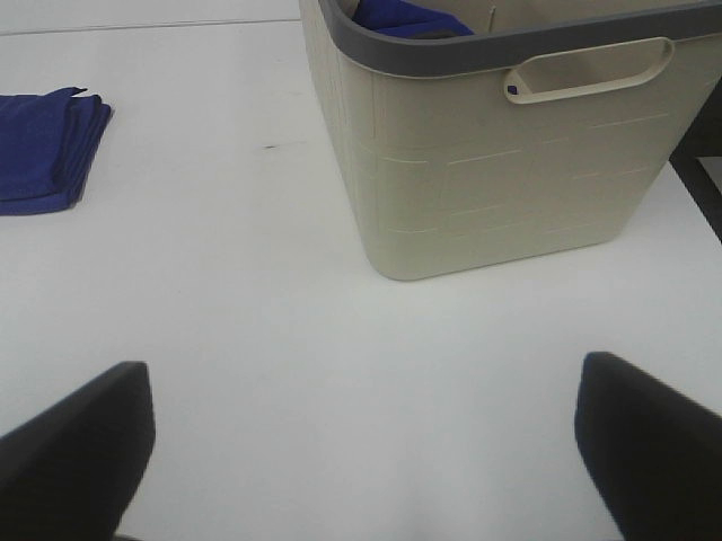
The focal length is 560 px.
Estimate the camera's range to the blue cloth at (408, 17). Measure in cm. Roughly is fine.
That's 60 cm.

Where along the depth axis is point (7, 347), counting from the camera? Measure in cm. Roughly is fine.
41 cm.

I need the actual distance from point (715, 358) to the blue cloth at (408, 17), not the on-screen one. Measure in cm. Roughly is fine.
Around 43 cm.

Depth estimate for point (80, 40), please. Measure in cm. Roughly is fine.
It's roughly 67 cm from the lens.

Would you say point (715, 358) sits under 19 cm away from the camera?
no

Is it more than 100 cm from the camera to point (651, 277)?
no

